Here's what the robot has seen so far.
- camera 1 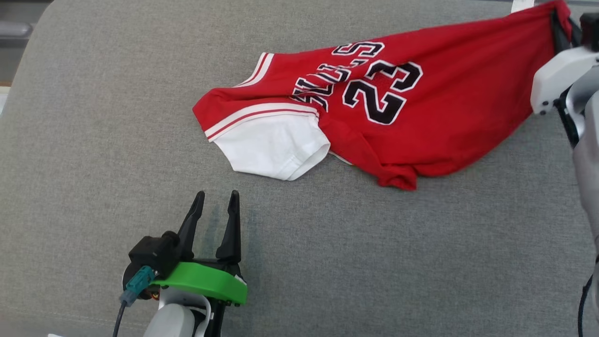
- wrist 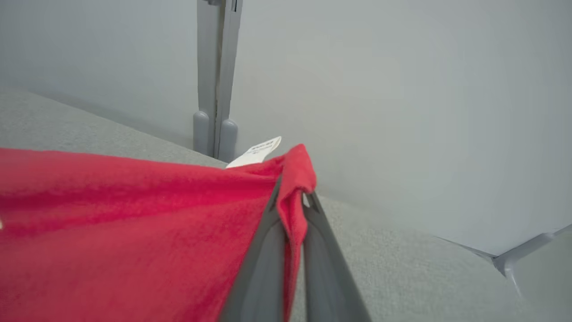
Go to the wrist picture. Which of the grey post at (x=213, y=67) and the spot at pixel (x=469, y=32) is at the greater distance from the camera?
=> the grey post at (x=213, y=67)
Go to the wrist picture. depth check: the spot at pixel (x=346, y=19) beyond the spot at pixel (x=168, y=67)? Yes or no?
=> no
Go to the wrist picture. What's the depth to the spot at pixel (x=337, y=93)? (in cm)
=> 44.9cm
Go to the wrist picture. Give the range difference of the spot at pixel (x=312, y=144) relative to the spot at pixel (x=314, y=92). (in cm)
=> 8.1cm
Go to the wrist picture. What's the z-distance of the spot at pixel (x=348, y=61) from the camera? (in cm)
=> 40.8cm
